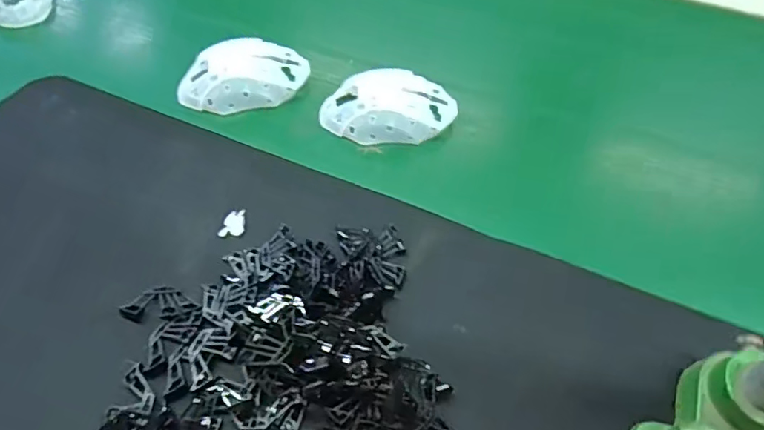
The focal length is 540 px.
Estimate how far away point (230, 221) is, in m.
0.405
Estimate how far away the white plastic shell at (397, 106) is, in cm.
46.8
